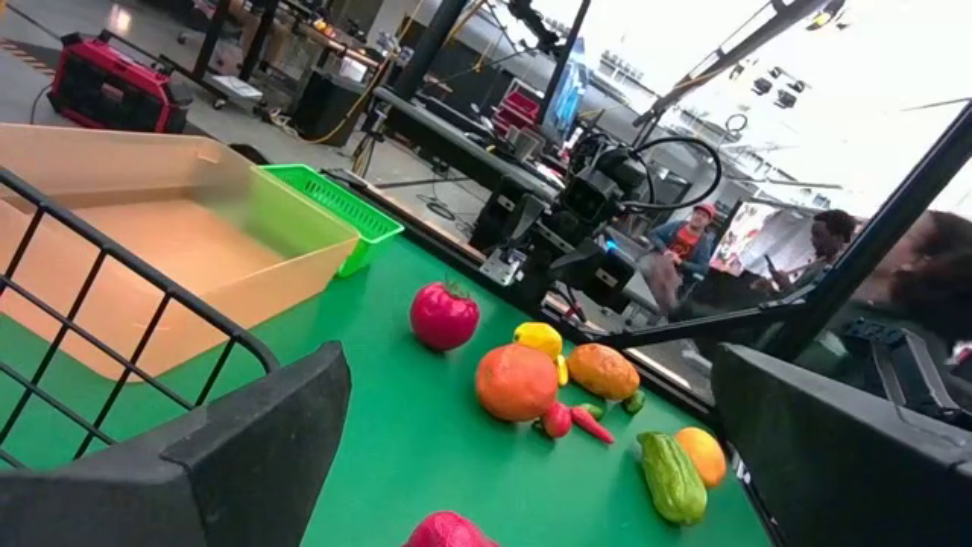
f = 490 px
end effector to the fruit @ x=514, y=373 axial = 28.7 centimeters.
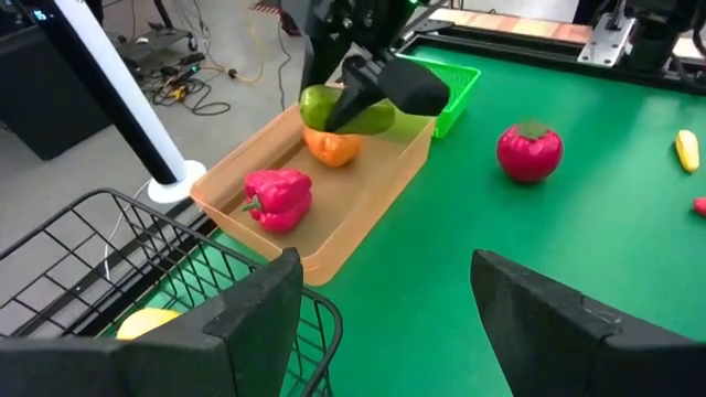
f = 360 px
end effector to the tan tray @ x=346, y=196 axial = 32.7 centimeters.
